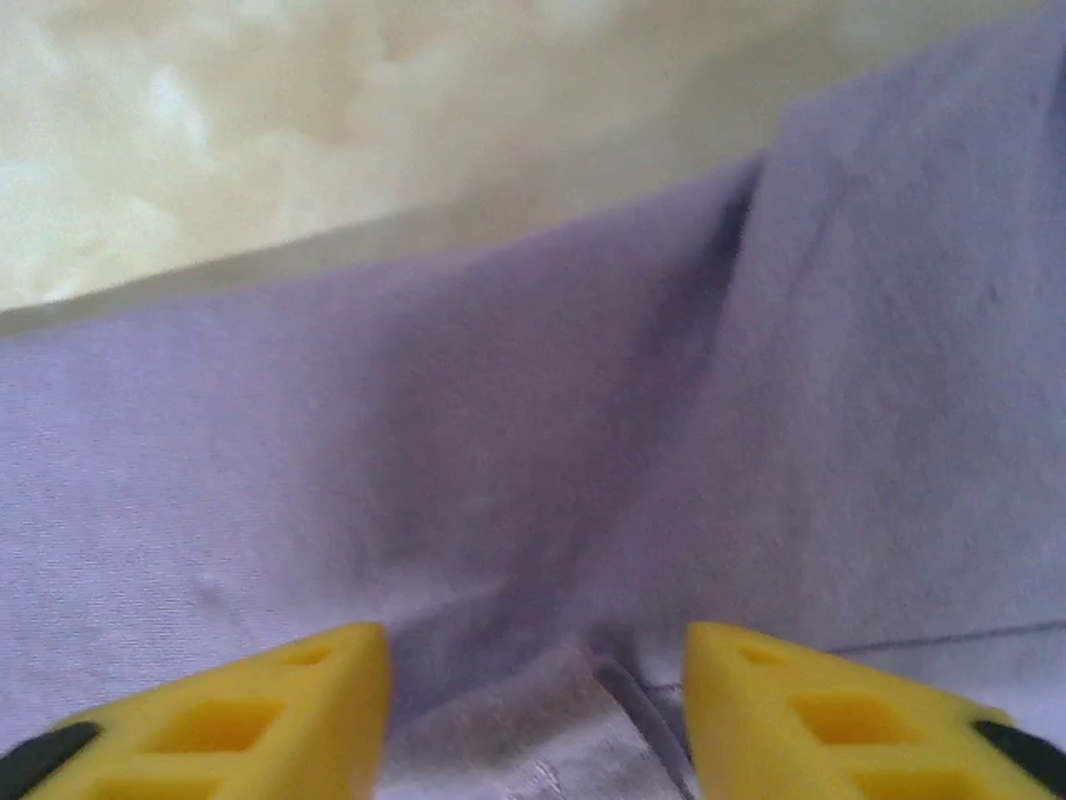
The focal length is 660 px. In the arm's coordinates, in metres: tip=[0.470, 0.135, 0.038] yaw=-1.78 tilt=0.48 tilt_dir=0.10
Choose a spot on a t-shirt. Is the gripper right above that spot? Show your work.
T-shirt: pixel (550, 484)
Where the gripper would land: (557, 604)
Gap right in the image ≈ 0.000 m
Gap up in the image ≈ 0.021 m
Image right, in the arm's axes = (cos(yaw), sin(yaw)) = (cos(-1.78), sin(-1.78)) = (-0.208, -0.978)
Image up, in the arm's axes = (-sin(yaw), cos(yaw)) = (0.978, -0.208)
Move = gap right × image right + gap up × image up = 0.000 × (-0.208, -0.978) + 0.021 × (0.978, -0.208) = (0.021, -0.004) m
New position = tip + move = (0.470, 0.135) + (0.021, -0.004) = (0.491, 0.131) m
Distance to move = √(0.021² + (-0.004)²) = 0.021 m
Lined up (within 0.02 m)? 0.021 ≥ 0.02, so no
